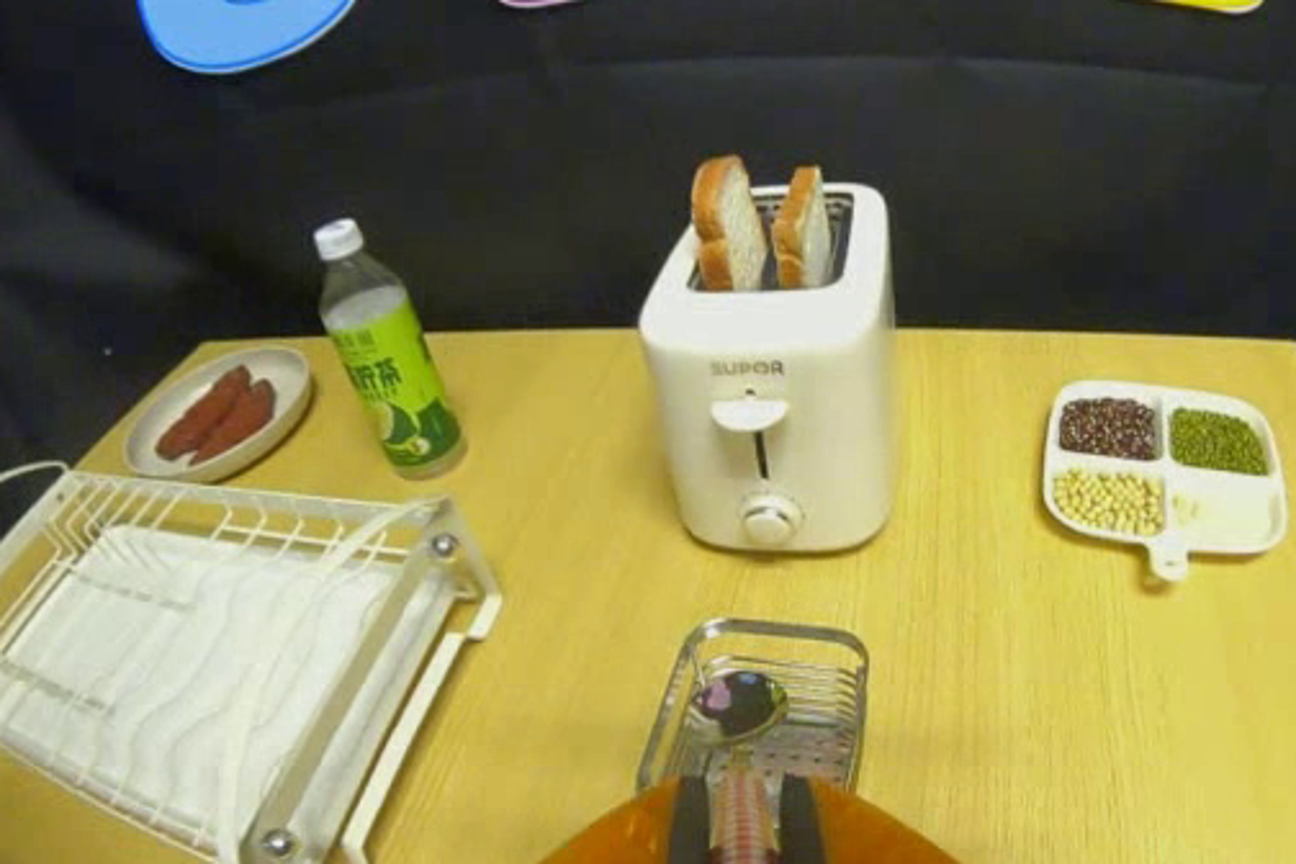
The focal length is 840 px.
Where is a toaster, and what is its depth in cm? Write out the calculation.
Pixel: (772, 356)
Opposite edges: (652, 374), (894, 366)
Size in the image = sqrt((894 - 652)^2 + (374 - 366)^2) = 242 px
Physical size ≈ 11.8 cm
Depth = focal length * physical size / size in the image = 840 * 11.8 / 242 = 41.0 cm
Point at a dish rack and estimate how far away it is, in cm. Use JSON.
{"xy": [189, 644], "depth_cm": 43.5}
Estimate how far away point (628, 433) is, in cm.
57.8
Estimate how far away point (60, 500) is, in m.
0.481
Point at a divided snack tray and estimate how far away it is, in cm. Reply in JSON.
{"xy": [1207, 510], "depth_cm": 43.3}
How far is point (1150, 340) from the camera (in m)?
0.593
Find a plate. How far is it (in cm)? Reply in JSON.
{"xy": [281, 369], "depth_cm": 68.6}
